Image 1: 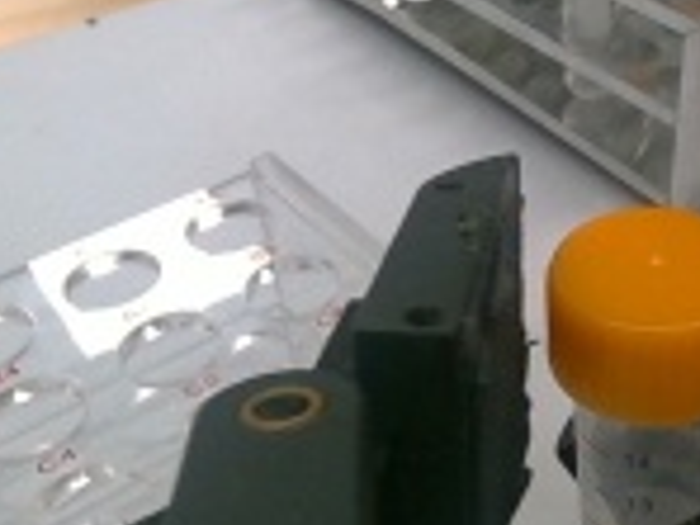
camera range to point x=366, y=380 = 76 mm
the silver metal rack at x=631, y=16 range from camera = 287 mm
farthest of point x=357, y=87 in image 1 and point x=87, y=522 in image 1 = point x=357, y=87 in image 1
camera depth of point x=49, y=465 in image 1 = 171 mm
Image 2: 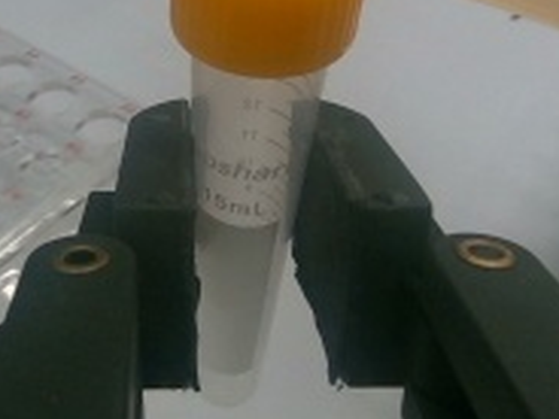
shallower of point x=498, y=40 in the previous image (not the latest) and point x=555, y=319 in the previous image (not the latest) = point x=555, y=319 in the previous image (not the latest)
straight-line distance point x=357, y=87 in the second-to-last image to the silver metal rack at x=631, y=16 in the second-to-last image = 128 mm
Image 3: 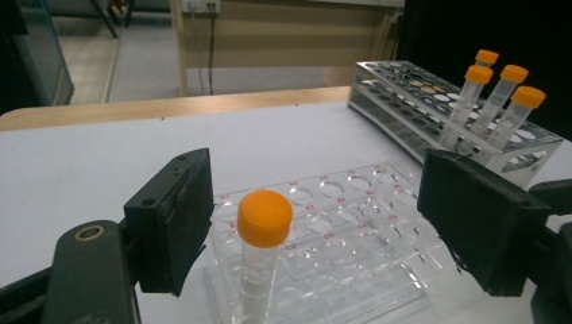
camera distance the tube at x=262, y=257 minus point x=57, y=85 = -1321 mm
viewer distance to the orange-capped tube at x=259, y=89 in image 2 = 68 mm
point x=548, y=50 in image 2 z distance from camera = 359 mm
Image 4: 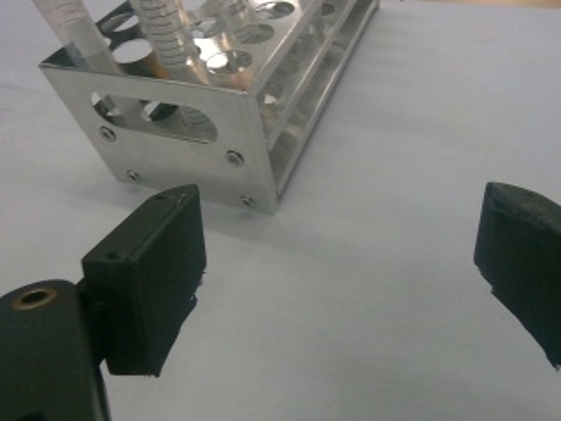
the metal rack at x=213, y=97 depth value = 148 mm
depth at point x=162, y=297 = 81 mm
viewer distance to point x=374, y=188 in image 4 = 199 mm
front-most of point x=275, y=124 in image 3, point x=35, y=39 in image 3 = point x=275, y=124 in image 3
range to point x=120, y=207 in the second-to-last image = 255 mm
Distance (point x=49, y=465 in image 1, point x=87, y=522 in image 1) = 14 mm
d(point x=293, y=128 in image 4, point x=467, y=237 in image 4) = 105 mm
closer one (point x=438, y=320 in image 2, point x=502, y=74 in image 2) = point x=438, y=320 in image 2
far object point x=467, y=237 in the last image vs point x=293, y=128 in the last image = point x=293, y=128 in the last image
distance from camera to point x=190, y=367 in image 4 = 154 mm
